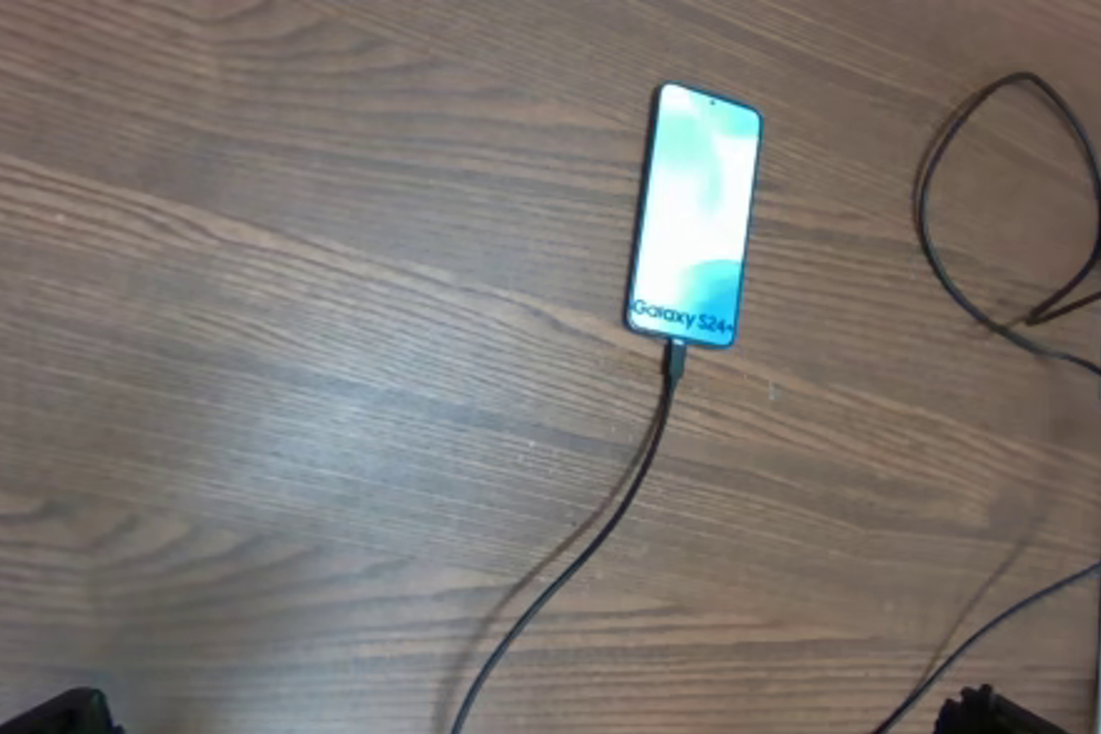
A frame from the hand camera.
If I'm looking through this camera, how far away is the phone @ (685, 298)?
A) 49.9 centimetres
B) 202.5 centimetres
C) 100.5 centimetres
A
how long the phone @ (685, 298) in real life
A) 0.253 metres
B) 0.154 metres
B
